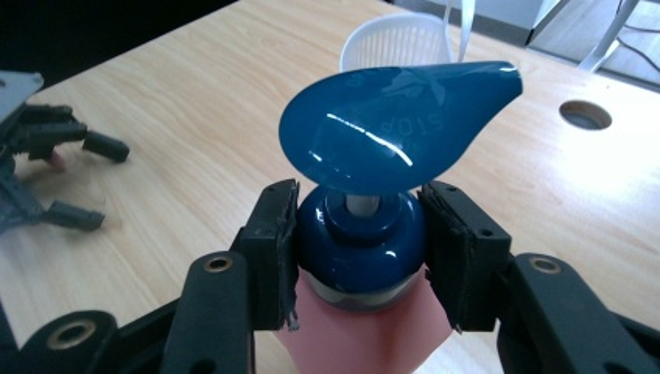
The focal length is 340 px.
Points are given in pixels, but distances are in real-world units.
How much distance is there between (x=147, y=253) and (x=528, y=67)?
0.475 metres

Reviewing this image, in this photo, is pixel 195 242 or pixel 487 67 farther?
pixel 195 242

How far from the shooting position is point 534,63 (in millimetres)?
426

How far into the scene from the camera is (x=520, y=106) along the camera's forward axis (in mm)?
377

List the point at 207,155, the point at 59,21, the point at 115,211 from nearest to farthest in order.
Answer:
the point at 115,211
the point at 207,155
the point at 59,21

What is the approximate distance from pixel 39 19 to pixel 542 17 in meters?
1.836

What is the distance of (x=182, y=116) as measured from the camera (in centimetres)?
40.5

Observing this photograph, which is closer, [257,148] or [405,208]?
[405,208]

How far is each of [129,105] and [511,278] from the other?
47.4 cm

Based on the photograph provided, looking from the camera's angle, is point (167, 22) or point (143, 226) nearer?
point (143, 226)

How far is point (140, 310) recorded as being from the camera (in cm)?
26.0

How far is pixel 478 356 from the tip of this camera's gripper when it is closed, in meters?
0.179

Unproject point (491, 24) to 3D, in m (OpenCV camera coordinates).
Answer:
(0.756, -0.761, 1.559)

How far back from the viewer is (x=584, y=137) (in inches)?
13.45

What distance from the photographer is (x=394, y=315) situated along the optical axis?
0.095m

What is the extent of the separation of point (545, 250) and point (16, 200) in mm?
421

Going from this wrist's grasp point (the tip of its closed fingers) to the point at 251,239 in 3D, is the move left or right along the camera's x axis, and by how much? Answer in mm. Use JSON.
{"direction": "left", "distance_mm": 26}

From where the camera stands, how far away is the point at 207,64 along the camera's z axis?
47.2cm

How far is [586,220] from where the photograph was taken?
0.283 metres

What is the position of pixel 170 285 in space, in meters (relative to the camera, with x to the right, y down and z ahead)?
(-0.127, 0.079, 0.271)

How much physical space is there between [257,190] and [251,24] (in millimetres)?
343

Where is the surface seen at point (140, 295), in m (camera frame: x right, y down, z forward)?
(-0.149, 0.086, 0.267)

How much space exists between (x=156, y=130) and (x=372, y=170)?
39.4 centimetres

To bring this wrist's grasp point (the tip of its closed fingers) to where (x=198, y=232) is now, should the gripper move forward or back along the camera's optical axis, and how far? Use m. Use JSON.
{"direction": "forward", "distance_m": 0.187}

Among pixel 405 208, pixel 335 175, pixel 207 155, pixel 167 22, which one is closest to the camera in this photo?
pixel 335 175

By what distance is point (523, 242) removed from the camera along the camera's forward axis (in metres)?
0.274

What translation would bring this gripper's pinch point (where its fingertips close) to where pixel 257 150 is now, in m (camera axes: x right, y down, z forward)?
(-0.084, -0.048, 0.247)
